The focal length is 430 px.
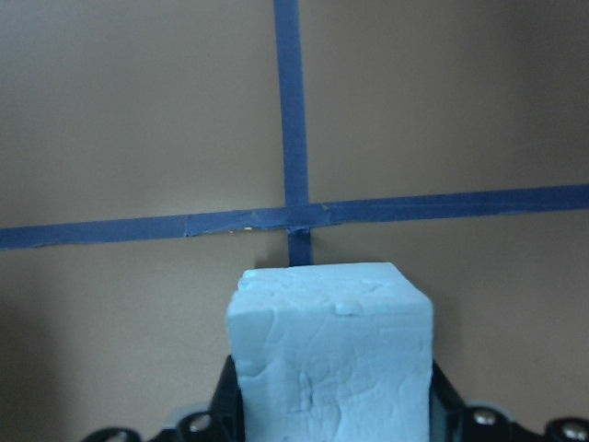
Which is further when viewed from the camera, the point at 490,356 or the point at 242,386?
the point at 490,356

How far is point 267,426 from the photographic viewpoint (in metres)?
0.13

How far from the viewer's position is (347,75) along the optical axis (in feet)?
0.58

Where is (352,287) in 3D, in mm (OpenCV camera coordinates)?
(19, 23, 145)

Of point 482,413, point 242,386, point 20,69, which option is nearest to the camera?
point 482,413

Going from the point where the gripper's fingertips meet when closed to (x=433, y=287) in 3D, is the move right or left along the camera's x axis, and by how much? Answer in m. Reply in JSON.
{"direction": "right", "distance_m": 0.046}

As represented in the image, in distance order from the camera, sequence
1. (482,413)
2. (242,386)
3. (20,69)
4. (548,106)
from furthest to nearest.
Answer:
(20,69) > (548,106) > (242,386) > (482,413)

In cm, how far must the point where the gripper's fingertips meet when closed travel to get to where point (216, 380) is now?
5.9

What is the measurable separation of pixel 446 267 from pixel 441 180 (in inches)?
1.43

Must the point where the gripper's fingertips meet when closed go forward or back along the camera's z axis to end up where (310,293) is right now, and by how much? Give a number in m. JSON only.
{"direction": "back", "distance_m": 0.020}

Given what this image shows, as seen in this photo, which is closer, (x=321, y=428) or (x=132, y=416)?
(x=321, y=428)

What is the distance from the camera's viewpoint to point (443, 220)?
0.18 metres

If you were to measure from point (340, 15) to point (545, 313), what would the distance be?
14.9 centimetres

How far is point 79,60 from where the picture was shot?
18.8 centimetres

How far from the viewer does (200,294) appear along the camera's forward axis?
189 mm

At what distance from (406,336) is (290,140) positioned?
94mm

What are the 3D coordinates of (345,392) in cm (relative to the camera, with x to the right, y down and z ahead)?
(1.5, 5.2, 12.9)

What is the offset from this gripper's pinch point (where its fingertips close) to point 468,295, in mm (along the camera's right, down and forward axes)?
(60, -27, 18)

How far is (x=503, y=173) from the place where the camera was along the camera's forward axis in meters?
0.17

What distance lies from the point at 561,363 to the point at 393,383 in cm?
9.3

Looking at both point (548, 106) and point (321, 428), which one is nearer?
point (321, 428)

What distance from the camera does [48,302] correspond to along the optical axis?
0.20 metres

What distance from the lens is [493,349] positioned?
0.18 m

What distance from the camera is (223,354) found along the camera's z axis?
0.19 meters

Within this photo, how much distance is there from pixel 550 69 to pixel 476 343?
11.5 cm

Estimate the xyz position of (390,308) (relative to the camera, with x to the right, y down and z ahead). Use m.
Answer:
(0.028, 0.026, 0.126)

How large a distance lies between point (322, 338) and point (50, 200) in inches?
5.64
